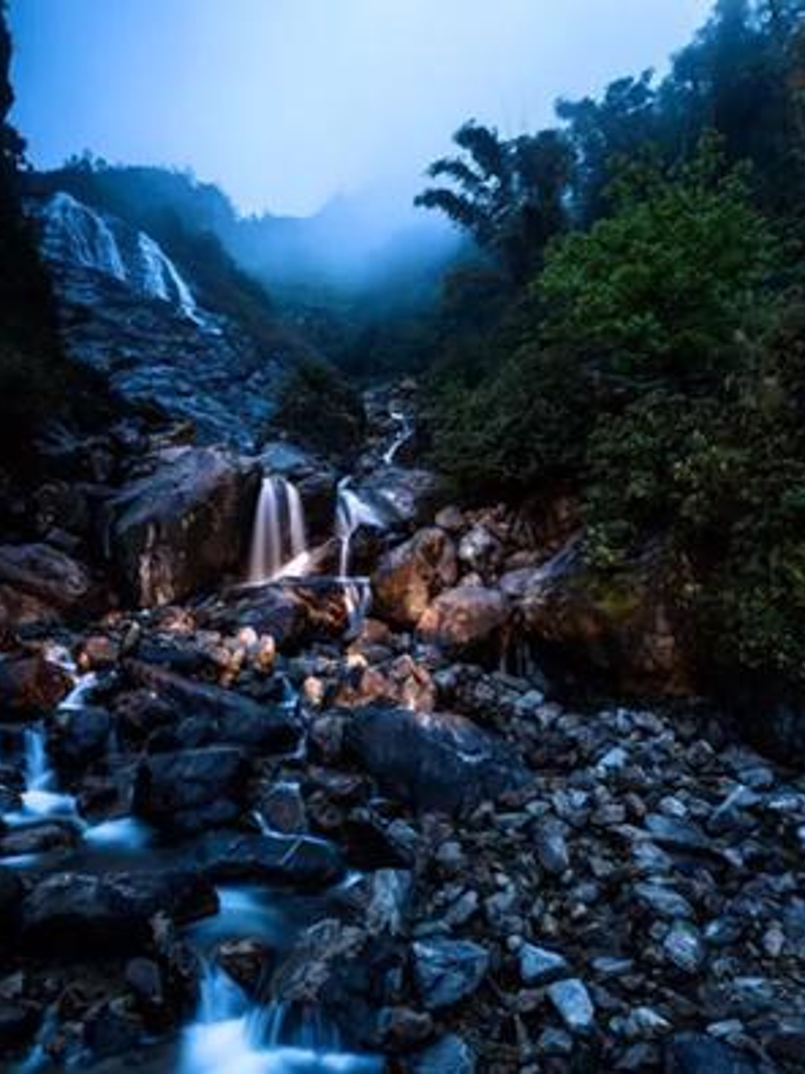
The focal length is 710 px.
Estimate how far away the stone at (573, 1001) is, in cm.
385.9
